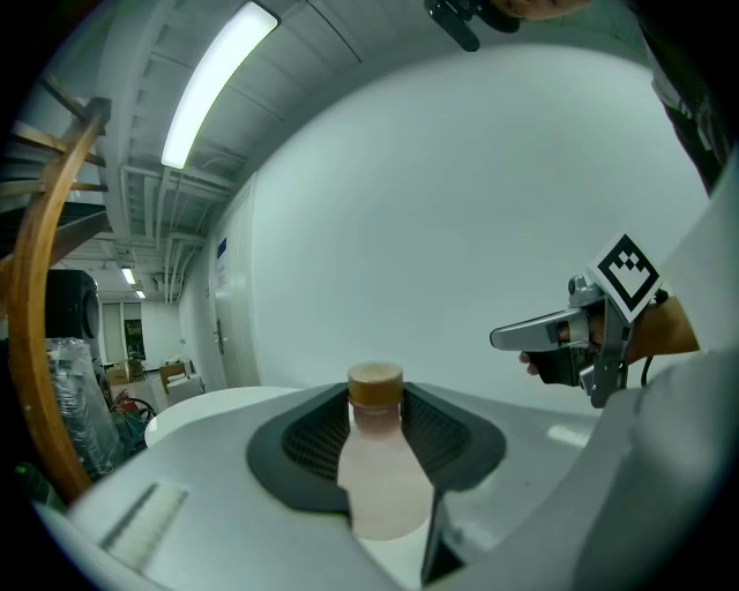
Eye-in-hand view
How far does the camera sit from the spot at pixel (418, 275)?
The spot at pixel (418, 275) sits about 449 millimeters away.
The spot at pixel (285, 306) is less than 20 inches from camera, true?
no
